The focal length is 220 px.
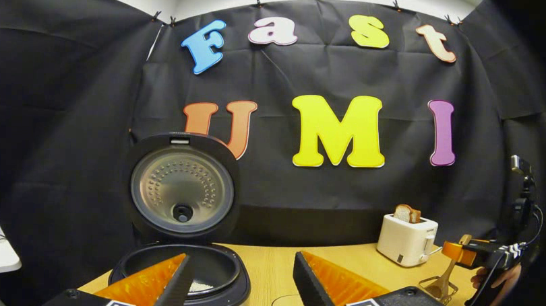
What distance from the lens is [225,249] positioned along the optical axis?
1.122ft

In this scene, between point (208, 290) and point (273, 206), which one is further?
point (273, 206)

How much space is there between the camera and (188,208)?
0.339 metres

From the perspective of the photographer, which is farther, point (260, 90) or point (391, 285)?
point (260, 90)

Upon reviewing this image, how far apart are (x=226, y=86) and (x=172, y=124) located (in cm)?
28.2

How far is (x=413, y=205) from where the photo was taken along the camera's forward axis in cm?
61.5

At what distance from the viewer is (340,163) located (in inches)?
26.61

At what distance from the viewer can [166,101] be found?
32.08 inches

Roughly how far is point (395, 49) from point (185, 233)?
96.5cm

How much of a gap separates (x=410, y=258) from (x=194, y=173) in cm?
59.5

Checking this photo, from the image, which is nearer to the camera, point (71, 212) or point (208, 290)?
point (208, 290)

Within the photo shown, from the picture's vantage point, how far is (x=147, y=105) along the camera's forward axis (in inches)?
31.62

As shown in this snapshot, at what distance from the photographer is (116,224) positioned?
656 millimetres

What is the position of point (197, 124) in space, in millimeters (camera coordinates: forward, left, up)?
(789, 290, 132)

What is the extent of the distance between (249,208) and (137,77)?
860mm

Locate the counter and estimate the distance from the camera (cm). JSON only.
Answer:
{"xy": [255, 265], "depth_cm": 51.1}

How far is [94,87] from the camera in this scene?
2.025 feet

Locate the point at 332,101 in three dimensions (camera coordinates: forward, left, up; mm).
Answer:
(692, -206, 199)
